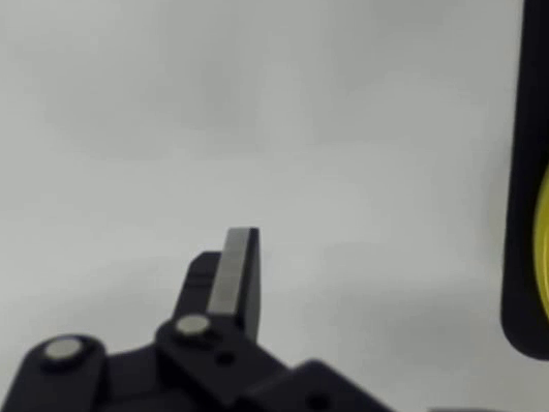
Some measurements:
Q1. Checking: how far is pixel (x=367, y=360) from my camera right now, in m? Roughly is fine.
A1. 0.20 meters

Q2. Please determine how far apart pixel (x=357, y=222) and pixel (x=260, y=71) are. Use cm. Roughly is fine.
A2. 5 centimeters

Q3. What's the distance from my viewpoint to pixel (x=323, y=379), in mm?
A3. 97 millimeters

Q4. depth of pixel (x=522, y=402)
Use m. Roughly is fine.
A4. 0.22 meters

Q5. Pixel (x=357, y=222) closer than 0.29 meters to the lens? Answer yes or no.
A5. yes

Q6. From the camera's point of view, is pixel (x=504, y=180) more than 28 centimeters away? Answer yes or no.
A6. no

